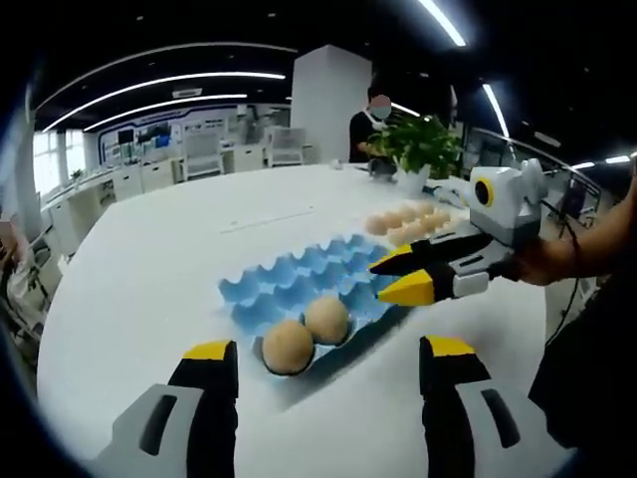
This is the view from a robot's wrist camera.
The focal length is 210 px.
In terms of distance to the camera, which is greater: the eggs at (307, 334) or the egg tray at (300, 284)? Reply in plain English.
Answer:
The egg tray, it's more distant.
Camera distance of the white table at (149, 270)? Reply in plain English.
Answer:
Around 264 mm.
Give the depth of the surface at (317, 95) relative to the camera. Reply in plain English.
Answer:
2767 mm or so.
